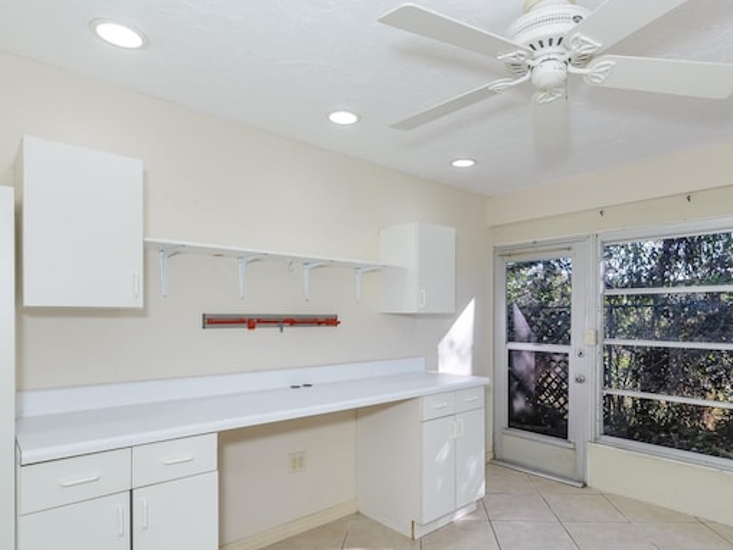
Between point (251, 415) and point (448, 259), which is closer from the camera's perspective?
point (251, 415)

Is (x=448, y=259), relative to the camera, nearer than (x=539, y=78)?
No

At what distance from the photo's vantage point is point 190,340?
2508mm

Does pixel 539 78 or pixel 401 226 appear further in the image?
pixel 401 226

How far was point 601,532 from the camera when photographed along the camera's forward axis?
275cm

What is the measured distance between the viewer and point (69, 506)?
65.4 inches

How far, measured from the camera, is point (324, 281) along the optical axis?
3.08m

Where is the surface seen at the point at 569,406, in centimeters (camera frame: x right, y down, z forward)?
(166, 108, 365)

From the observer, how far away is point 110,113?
233 cm

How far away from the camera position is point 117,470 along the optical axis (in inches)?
68.5

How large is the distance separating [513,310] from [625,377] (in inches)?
43.6

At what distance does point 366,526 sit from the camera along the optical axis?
294 centimetres

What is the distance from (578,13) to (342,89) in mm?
1178

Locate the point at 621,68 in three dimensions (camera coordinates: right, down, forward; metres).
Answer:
(0.82, -0.66, 1.44)

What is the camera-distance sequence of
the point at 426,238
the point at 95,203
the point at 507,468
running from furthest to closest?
the point at 507,468, the point at 426,238, the point at 95,203

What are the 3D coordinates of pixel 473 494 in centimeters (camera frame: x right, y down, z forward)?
(71, 146, 300)

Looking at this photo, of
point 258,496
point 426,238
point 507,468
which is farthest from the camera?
point 507,468

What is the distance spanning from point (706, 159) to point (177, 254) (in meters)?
3.30

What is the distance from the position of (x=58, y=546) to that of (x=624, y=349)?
351 cm

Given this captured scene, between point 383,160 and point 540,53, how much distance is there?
1936 millimetres

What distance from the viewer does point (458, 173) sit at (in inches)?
141

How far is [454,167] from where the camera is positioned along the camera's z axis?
345 centimetres

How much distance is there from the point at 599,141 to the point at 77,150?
2.80 meters
